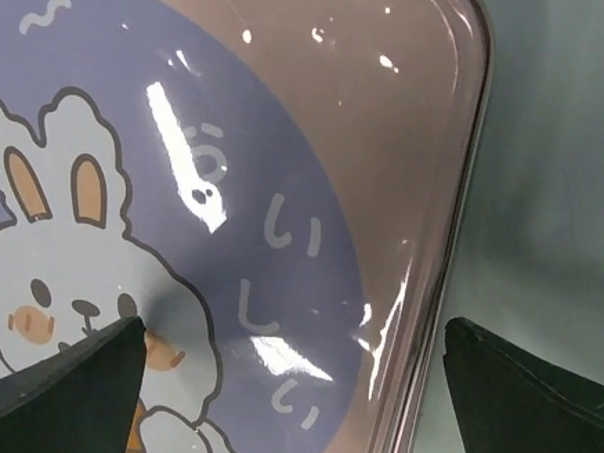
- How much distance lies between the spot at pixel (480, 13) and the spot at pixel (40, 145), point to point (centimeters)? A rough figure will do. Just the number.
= 12
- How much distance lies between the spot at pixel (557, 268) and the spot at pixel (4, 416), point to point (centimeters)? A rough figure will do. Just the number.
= 13
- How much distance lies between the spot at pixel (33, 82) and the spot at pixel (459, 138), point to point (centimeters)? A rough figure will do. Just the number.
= 11
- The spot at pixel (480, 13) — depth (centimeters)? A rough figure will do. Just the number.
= 10
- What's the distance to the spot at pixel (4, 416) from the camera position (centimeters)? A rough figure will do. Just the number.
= 8
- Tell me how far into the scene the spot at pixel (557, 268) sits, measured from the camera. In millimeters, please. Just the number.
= 142
